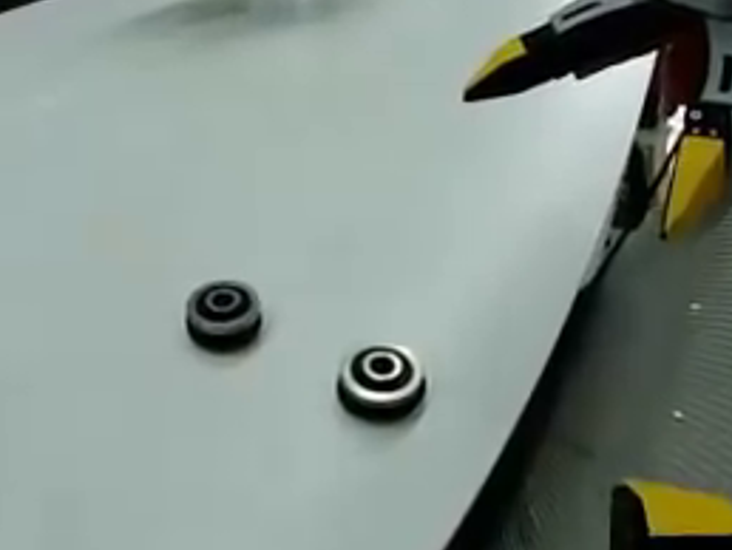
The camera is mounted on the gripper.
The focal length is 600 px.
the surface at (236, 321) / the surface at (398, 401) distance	9.8 centimetres.
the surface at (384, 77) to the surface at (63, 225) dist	40.0 centimetres.
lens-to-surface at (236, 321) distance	31.9 centimetres.
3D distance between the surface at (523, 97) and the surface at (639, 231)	29.5 centimetres.
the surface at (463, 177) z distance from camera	48.5 centimetres.
